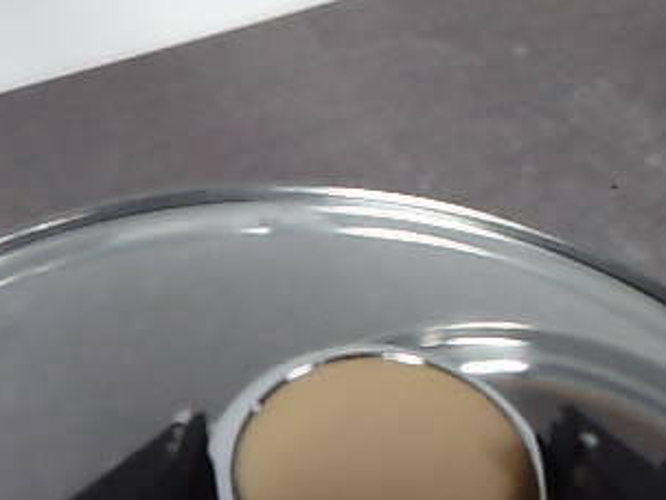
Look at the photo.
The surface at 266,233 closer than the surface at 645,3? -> yes
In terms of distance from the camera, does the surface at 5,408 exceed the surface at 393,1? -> no
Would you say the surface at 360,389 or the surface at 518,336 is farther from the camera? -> the surface at 518,336
